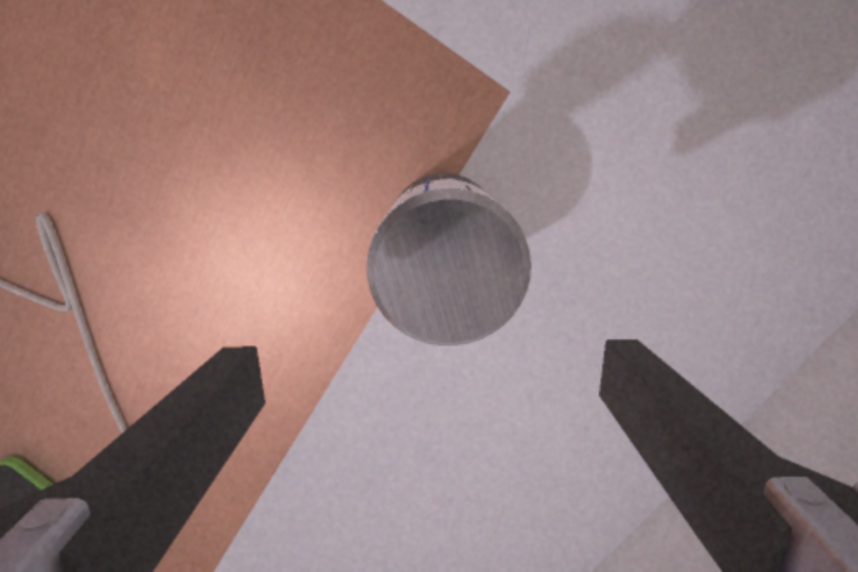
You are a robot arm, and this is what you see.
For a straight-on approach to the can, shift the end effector 7 millimetres to the right and 14 millimetres up.
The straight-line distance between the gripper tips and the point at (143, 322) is 285 millimetres.
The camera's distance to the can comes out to 177 millimetres.
